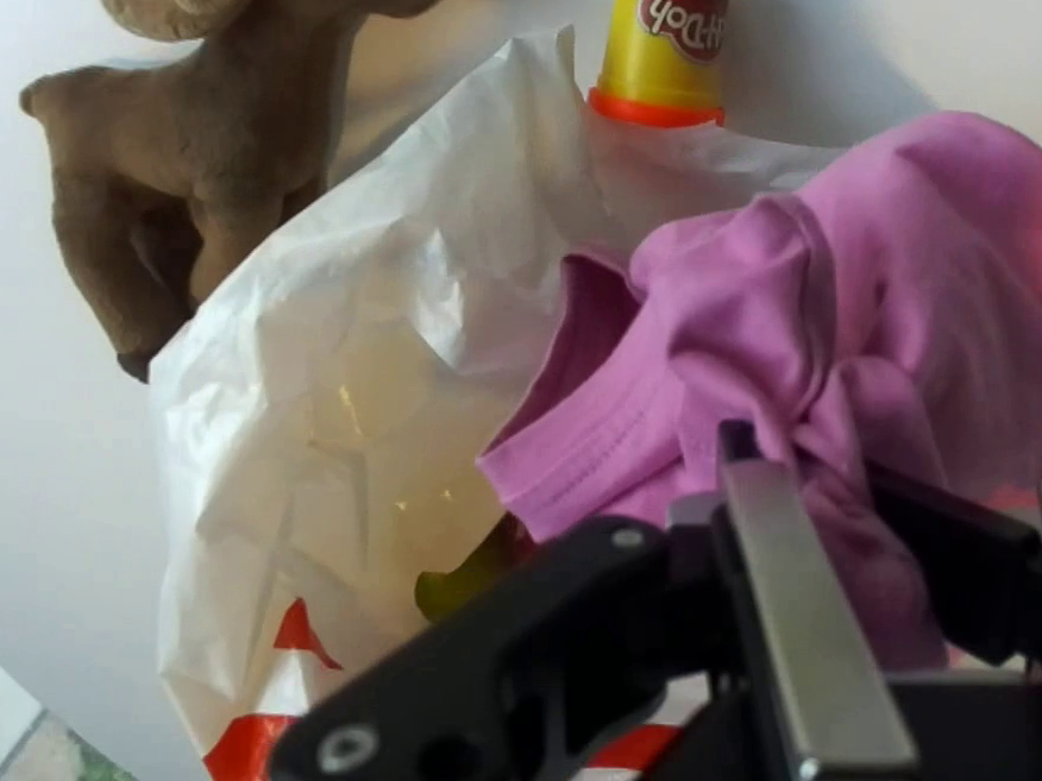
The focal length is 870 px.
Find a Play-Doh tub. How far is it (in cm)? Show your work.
Pixel: (666, 38)
Edges: (608, 32), (722, 45)
Size in the image = √((722 - 608)² + (45 - 32)²) = 115 px
True size ≈ 4.0 cm
Depth = focal length × true size / size in the image = 870 × 4.0 / 115 = 30.3 cm
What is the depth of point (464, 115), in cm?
27.0
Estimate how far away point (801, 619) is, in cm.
9.3
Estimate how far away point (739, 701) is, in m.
0.090
